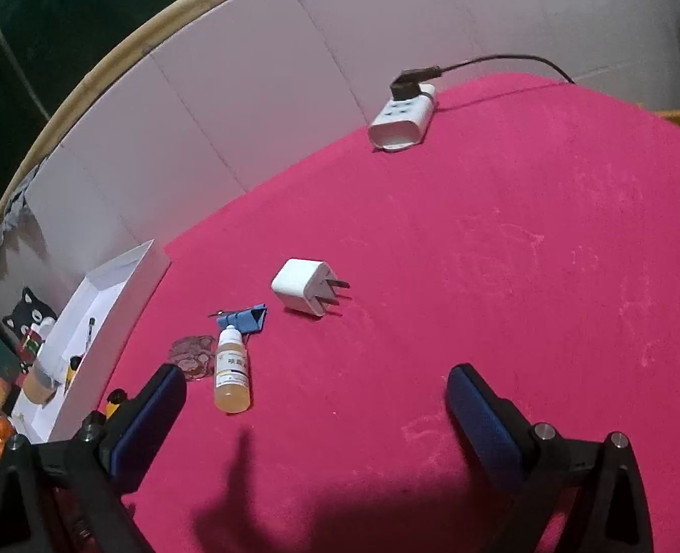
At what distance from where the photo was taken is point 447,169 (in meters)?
0.233

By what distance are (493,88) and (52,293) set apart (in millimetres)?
835

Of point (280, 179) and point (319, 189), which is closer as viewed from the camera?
point (319, 189)

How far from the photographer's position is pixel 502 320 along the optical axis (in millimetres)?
131

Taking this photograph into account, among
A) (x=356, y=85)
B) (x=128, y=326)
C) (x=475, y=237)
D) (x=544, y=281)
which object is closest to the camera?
(x=544, y=281)

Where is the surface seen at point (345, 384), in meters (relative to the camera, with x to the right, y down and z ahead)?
(0.003, 0.053, 0.149)

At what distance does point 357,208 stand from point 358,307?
104 millimetres

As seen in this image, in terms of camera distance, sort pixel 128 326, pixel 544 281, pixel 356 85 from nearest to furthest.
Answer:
pixel 544 281
pixel 128 326
pixel 356 85

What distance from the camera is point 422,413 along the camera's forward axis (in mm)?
121

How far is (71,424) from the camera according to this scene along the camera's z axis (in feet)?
0.626

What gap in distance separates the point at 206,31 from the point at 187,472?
1.457 feet

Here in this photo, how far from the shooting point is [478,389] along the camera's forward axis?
89mm

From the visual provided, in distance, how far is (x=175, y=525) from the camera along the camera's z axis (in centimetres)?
11.7

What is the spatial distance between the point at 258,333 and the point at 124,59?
1.408ft

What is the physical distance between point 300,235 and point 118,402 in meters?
0.221

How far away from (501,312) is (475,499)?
85 mm

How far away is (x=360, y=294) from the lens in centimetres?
18.6

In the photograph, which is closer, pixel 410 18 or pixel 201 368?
pixel 201 368

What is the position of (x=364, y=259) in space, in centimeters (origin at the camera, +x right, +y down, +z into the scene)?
(1.6, -1.1, 20.5)

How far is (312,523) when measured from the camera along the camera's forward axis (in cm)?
10.2

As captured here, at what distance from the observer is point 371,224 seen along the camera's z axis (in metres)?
0.228

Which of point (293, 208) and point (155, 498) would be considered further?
point (293, 208)

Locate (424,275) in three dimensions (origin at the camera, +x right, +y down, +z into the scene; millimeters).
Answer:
(48, -1, 173)
